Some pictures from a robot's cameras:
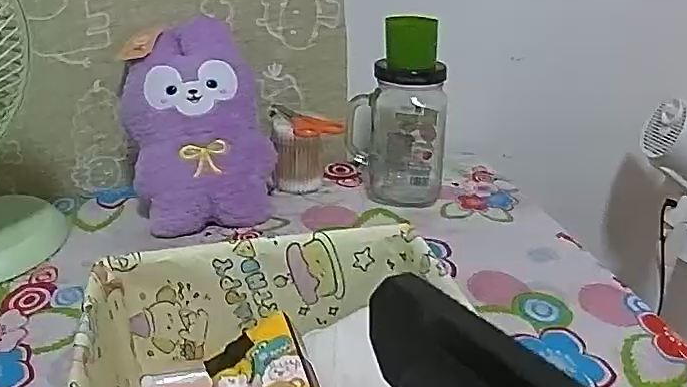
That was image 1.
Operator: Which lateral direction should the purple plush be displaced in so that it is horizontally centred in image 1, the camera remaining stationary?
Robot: Right.
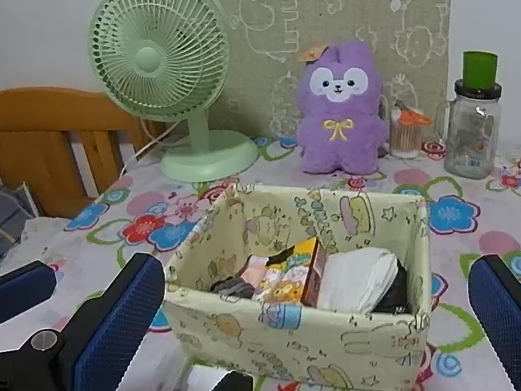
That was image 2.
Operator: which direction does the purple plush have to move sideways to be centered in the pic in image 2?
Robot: Left.
